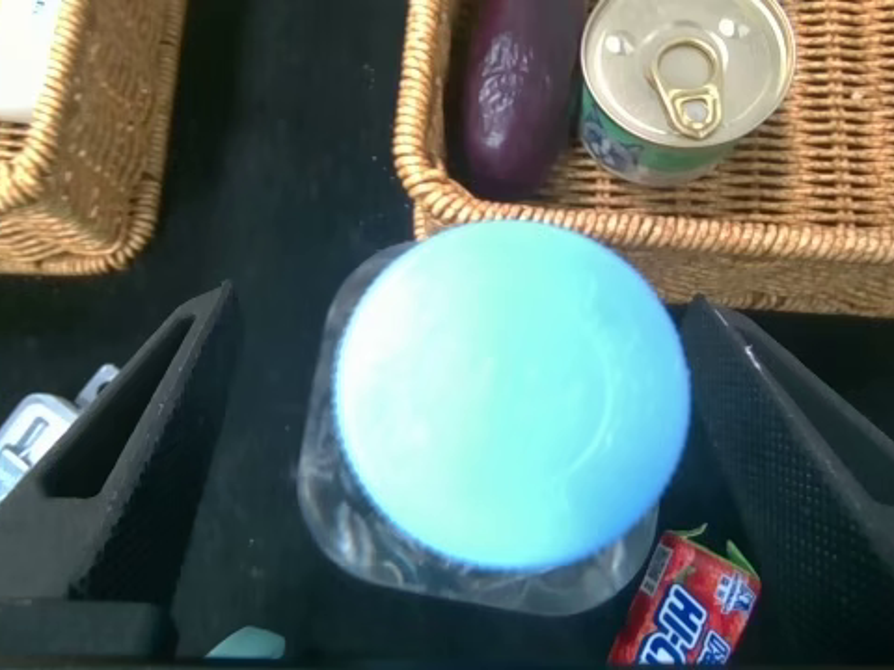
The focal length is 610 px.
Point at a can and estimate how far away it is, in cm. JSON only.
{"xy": [686, 58], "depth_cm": 19.7}
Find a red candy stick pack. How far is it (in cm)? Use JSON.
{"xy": [699, 589], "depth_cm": 18.8}
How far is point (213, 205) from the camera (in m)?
0.243
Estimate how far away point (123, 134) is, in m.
0.224
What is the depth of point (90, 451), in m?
0.082
